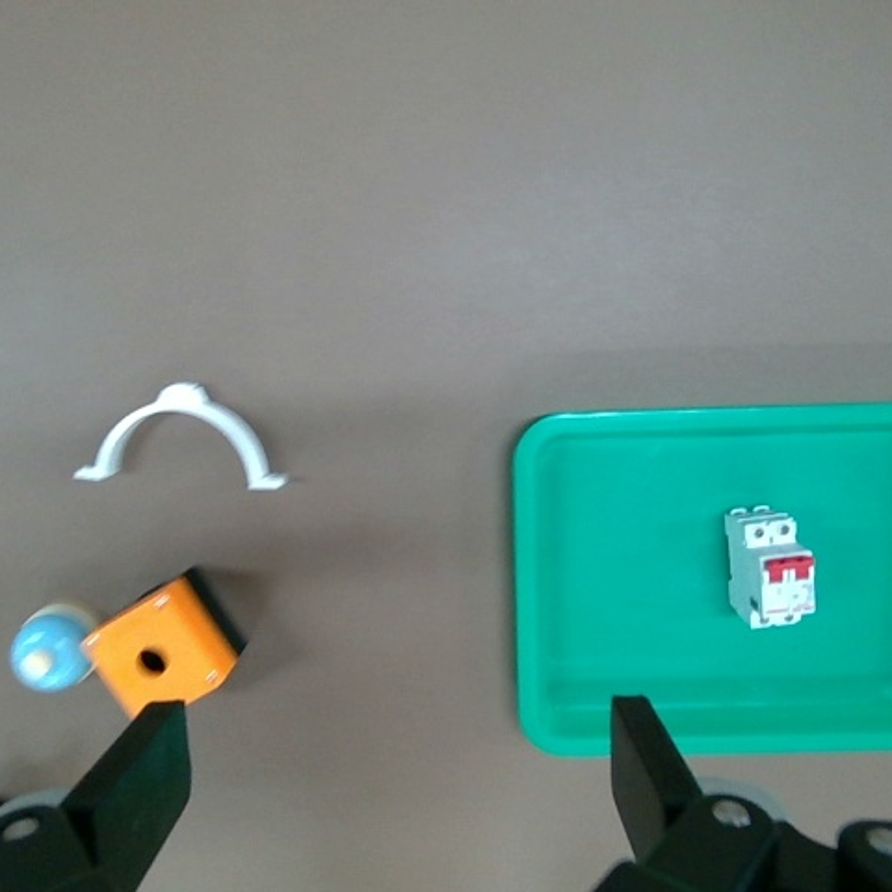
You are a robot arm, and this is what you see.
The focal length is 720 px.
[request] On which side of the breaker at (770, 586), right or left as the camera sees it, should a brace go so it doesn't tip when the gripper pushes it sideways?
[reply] Right.
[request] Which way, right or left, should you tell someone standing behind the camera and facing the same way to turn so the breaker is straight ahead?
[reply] Right.
